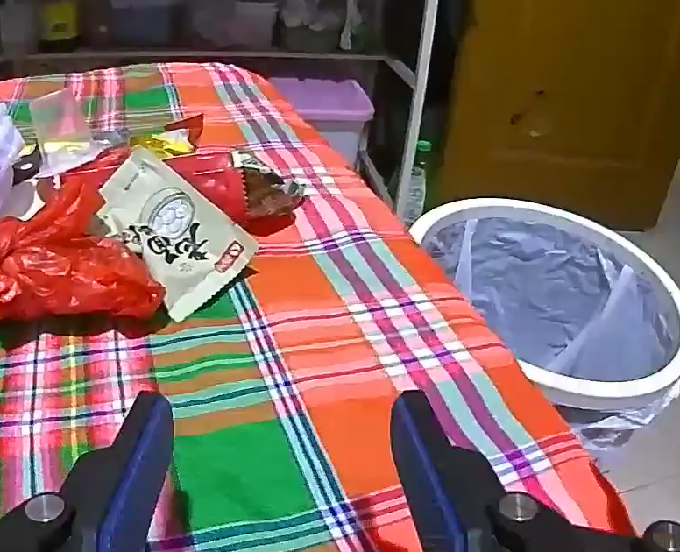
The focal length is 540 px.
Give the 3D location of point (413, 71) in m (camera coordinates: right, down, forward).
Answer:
(0.175, -0.467, 1.169)

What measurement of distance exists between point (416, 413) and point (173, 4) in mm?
1297

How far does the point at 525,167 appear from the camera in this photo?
133.8 cm

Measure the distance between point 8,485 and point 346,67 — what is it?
1.341 metres

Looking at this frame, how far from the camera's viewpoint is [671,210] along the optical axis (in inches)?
68.41

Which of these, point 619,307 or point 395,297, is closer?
point 395,297

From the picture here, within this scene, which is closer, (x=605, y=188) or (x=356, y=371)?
(x=356, y=371)

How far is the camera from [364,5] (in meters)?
1.233

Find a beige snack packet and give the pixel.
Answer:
[179,237]

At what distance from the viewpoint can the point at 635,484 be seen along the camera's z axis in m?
0.792

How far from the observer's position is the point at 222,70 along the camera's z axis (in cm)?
55.9

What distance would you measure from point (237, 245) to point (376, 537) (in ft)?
0.506

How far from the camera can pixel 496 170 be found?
4.352ft

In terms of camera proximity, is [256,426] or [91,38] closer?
[256,426]

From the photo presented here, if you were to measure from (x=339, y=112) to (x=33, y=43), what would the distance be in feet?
2.592

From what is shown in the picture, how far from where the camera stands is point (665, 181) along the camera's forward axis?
4.786 ft

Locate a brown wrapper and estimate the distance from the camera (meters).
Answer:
[265,188], 0.284 meters

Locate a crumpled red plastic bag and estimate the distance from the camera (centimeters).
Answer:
(28, 272), 19.5 centimeters

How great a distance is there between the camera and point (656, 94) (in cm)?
127.4

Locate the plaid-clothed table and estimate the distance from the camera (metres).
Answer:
(234, 463), 0.177 metres

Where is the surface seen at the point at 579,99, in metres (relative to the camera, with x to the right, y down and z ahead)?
(0.631, -0.449, 1.249)
